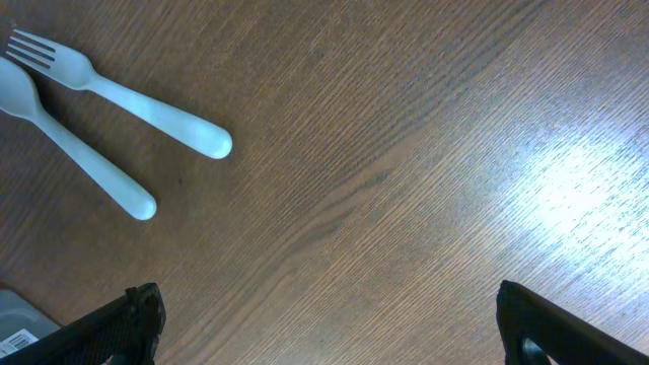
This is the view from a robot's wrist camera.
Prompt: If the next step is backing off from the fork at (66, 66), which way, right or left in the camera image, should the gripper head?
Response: right

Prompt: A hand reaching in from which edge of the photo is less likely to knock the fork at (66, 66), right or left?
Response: right

